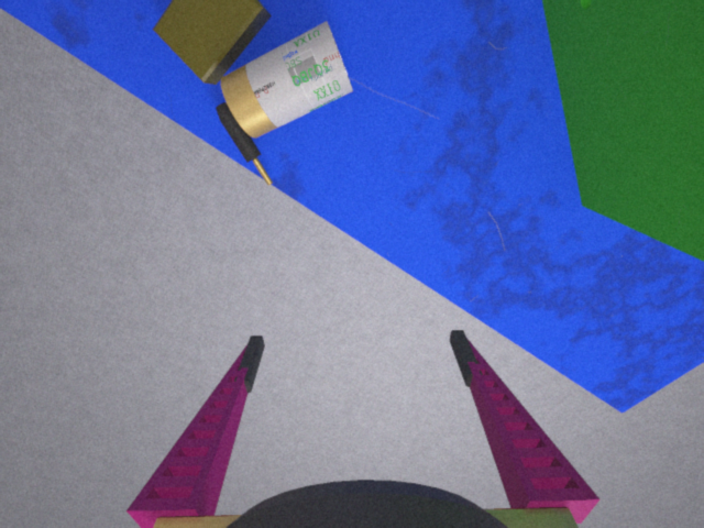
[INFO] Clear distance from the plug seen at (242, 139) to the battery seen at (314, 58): 0.6 centimetres
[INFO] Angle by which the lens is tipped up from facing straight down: 26°
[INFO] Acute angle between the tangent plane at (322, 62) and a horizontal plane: 1°
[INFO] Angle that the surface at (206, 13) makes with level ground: 0°
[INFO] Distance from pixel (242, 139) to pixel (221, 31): 5.2 centimetres
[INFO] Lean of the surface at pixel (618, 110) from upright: 0°
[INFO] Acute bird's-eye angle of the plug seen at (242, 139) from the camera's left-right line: 62°
